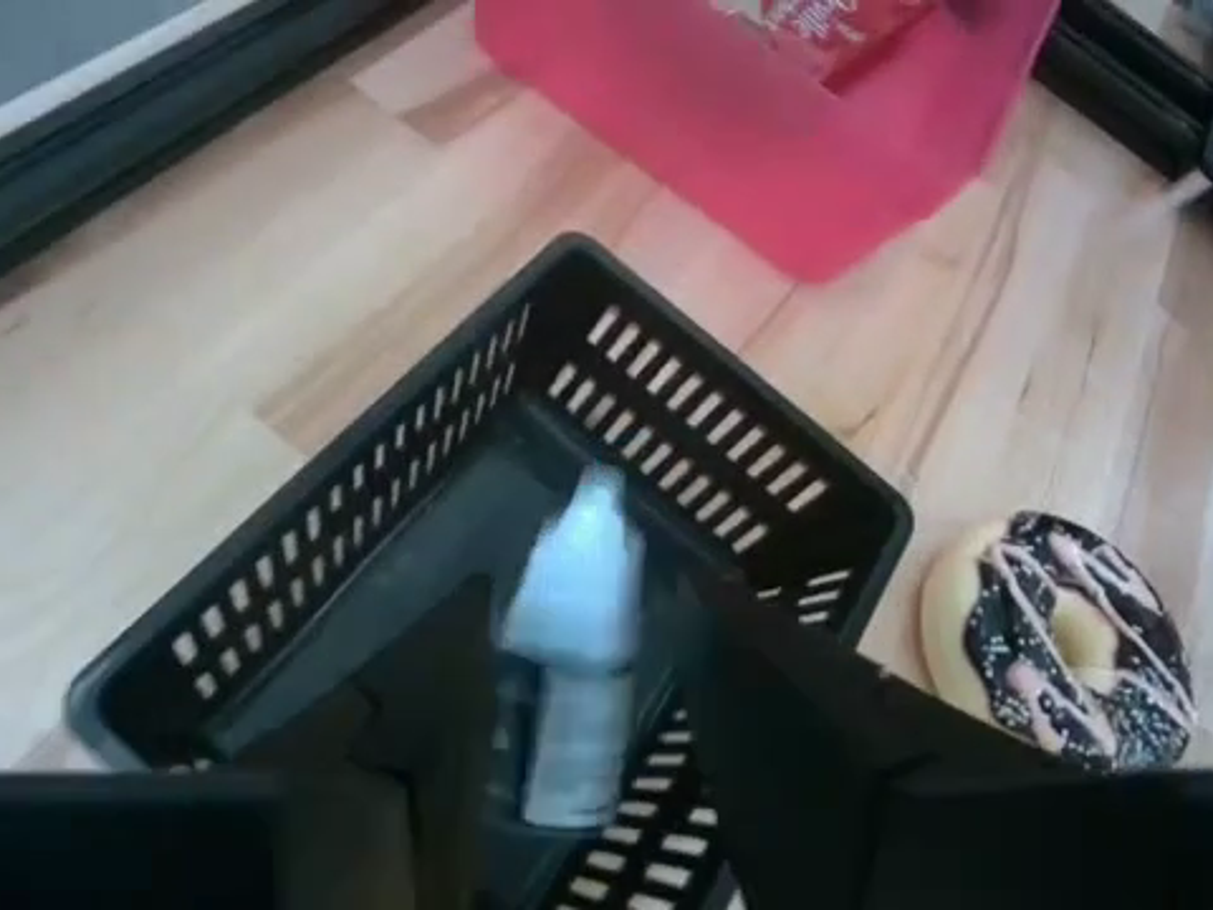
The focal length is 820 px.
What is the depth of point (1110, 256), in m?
0.377
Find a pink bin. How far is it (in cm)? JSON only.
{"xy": [794, 140], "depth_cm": 26.2}
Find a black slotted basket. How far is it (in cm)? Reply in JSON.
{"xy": [721, 433], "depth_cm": 22.5}
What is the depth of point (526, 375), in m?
0.234
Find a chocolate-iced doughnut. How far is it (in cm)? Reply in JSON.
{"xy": [1062, 643], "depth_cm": 24.0}
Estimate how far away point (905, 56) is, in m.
0.382
